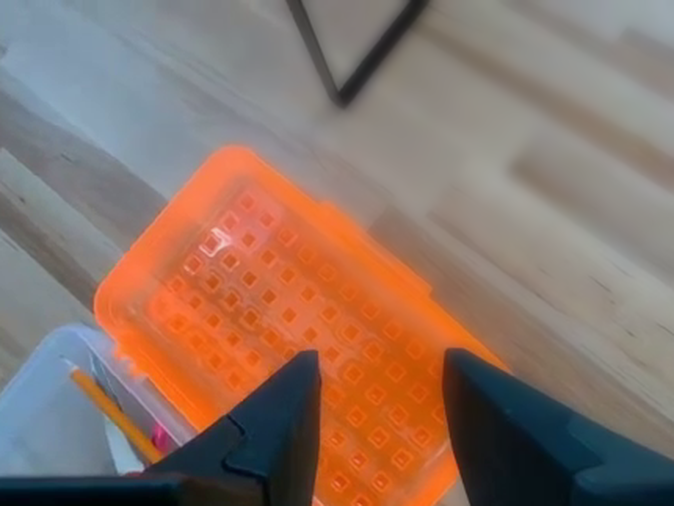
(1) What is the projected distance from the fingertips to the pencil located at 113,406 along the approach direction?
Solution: Approximately 6.1 in
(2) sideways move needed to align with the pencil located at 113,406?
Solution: Left by 5.6 in
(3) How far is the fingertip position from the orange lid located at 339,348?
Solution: Approximately 7.4 in
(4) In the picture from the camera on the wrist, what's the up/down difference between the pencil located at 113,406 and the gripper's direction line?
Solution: Down by 4.5 in
